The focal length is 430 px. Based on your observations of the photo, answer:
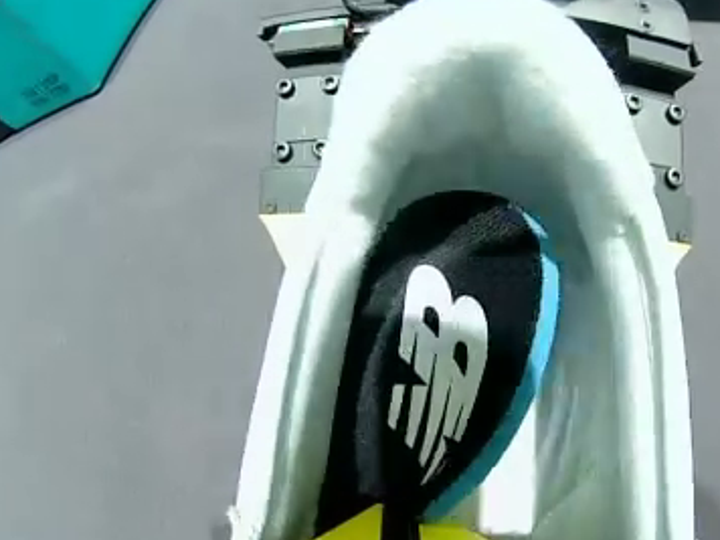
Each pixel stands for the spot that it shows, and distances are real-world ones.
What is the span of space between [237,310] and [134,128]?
150mm

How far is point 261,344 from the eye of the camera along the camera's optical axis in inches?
6.59

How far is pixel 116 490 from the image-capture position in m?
0.164

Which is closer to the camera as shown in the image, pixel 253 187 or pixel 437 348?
pixel 437 348

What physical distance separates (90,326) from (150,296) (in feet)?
0.151

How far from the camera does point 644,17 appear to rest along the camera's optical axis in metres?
0.085

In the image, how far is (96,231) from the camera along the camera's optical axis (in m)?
0.211

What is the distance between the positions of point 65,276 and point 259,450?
0.671ft

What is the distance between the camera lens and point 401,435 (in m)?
0.106

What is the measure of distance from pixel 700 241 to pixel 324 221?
6.38 inches

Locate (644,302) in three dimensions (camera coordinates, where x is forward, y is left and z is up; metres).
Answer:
(0.062, -0.048, -0.004)

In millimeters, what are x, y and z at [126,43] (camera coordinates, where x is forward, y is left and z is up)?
(270, 189, 188)

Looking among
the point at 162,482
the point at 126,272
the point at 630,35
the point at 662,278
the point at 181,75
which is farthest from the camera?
the point at 181,75

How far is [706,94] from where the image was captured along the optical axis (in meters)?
0.162

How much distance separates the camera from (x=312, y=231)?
0.081 m

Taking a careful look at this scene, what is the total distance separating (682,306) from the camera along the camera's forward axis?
0.136m

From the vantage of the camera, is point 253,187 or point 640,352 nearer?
point 640,352

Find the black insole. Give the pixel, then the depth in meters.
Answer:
[445,365], 0.105 meters
